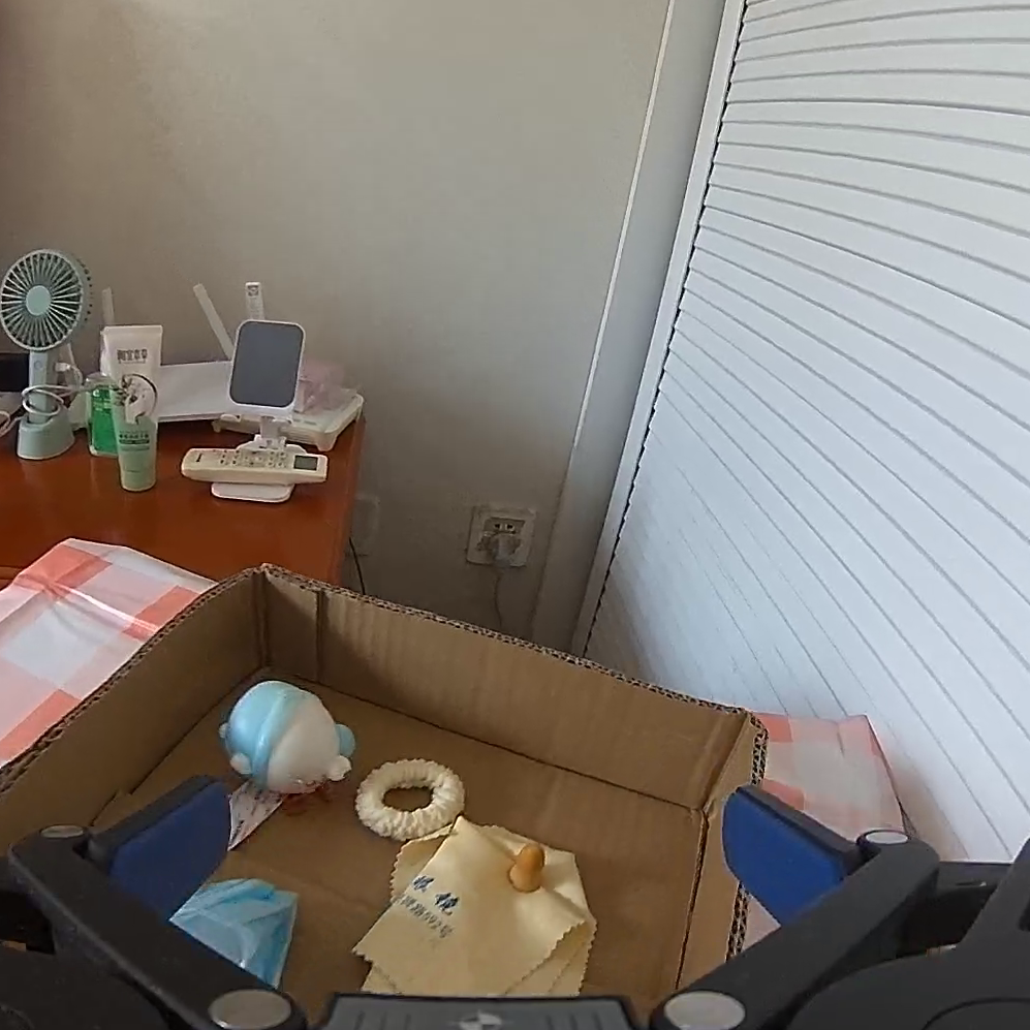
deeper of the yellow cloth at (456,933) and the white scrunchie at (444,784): The white scrunchie.
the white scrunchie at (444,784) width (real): 0.045 meters.
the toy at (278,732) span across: 0.049 meters.
